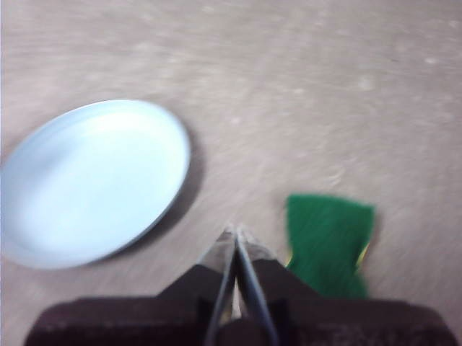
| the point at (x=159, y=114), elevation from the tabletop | 2.0 cm. |
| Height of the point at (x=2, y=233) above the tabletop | 2.1 cm. |
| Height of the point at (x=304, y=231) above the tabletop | 3.1 cm. |
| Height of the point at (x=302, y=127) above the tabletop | 0.0 cm. |
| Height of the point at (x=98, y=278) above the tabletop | 0.0 cm. |
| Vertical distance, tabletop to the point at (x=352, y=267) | 2.2 cm. |
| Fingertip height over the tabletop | 14.5 cm. |
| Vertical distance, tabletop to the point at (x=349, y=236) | 2.8 cm. |
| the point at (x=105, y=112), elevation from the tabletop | 1.7 cm. |
